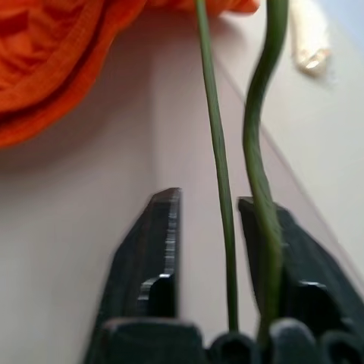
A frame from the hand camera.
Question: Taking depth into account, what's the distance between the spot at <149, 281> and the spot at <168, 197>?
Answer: 0.027 meters

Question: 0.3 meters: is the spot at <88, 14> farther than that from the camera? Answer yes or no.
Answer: no

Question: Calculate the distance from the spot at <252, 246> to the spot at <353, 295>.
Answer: 0.024 meters

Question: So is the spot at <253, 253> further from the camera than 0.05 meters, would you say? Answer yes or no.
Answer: yes

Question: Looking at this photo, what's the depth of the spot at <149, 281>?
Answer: 0.059 meters

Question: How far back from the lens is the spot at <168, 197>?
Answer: 0.081 meters

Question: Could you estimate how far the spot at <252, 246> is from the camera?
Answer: 0.075 meters

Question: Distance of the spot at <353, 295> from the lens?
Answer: 0.062 meters

